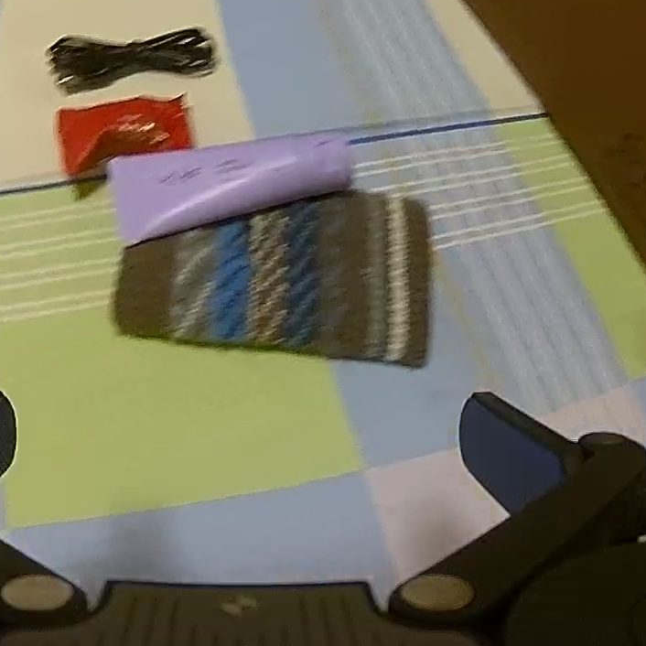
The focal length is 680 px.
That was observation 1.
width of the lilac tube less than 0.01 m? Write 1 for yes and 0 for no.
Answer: 0
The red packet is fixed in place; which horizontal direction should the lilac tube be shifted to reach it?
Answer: left
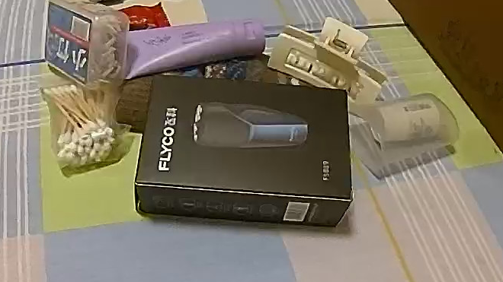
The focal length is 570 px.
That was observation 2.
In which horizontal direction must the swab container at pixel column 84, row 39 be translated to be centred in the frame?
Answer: right
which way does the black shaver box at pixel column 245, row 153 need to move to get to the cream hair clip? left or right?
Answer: right
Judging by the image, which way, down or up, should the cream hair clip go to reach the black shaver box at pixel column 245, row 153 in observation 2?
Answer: down
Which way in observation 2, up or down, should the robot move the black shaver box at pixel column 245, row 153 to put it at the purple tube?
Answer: up
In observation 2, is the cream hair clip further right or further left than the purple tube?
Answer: right
